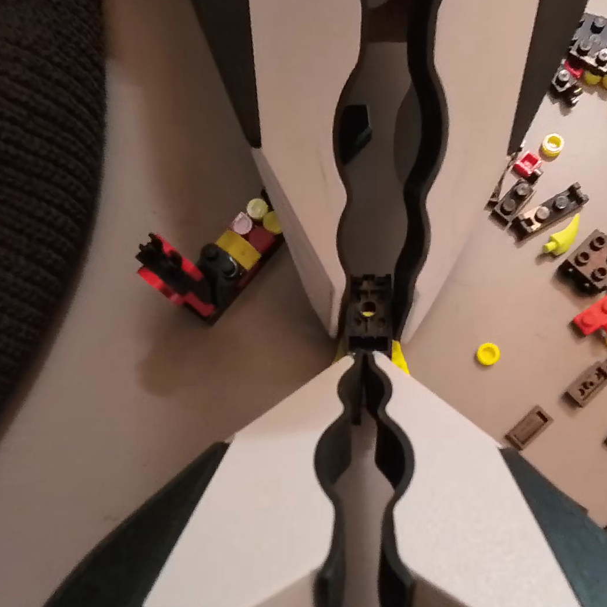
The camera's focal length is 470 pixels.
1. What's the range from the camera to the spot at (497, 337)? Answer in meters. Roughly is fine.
0.17 m
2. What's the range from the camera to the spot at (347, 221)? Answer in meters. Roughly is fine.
0.19 m
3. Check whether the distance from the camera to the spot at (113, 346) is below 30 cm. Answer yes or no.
yes
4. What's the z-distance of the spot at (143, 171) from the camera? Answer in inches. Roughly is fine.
8 in
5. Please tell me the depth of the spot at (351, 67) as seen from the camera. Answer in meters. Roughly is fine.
0.12 m
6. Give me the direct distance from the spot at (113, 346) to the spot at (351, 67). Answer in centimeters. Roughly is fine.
13 cm
